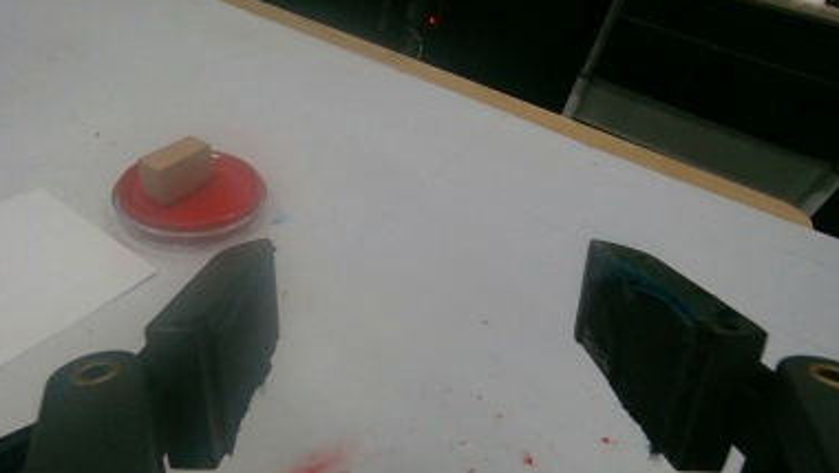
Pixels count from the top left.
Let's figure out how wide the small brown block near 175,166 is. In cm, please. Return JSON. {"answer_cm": 2.5}
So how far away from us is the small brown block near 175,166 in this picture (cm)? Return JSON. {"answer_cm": 24.3}
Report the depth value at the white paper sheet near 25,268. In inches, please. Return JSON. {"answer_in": 8.8}
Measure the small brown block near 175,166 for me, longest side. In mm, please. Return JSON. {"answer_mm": 39}
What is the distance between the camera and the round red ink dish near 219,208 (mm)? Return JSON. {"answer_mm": 256}
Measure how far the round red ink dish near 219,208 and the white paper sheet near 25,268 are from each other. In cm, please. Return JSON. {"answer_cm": 9.2}
